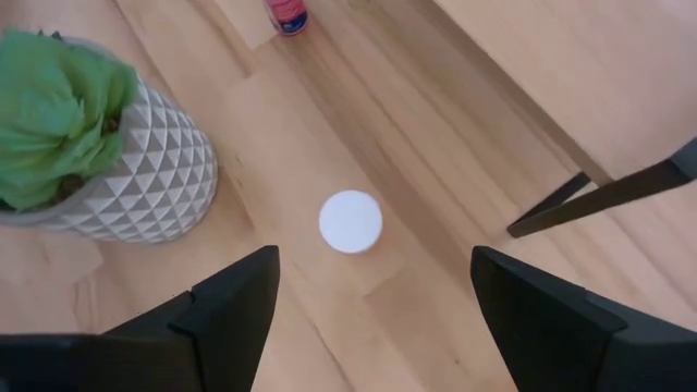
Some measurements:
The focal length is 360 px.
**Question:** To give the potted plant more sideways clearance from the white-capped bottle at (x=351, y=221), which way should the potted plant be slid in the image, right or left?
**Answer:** Left

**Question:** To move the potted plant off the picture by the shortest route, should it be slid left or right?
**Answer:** Left

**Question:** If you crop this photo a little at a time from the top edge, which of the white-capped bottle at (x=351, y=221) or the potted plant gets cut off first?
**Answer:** The potted plant

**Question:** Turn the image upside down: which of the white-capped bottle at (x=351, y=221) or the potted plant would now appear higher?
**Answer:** The white-capped bottle

